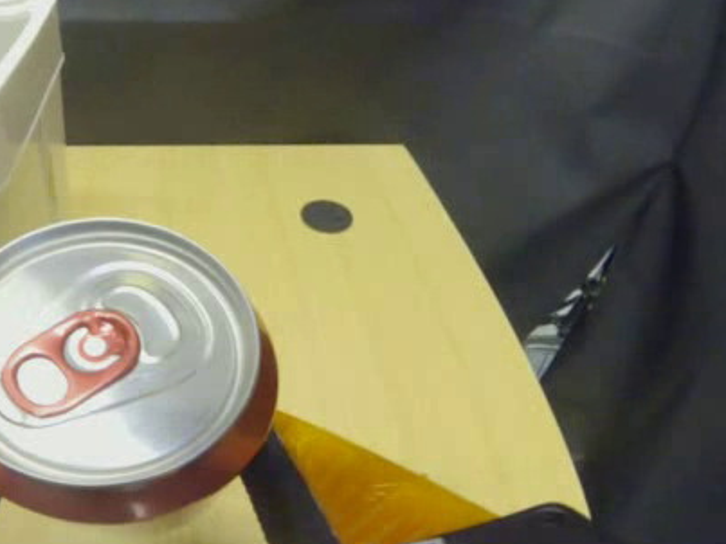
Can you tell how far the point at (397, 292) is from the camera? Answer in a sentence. Looking through the camera, the point at (397, 292) is about 0.537 m away.
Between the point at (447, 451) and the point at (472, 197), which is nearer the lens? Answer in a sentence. Checking the point at (472, 197) against the point at (447, 451), the one with less depth is the point at (447, 451).
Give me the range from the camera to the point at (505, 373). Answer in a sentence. The estimated depth of the point at (505, 373) from the camera is 0.493 m.
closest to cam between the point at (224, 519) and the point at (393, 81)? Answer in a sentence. In the comparison between the point at (224, 519) and the point at (393, 81), the closer to the camera is the point at (224, 519).
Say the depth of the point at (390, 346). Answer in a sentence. From where the picture was taken, the point at (390, 346) is about 0.490 m away.
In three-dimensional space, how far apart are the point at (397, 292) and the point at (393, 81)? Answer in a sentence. The vector from the point at (397, 292) to the point at (393, 81) has a length of 0.276 m.
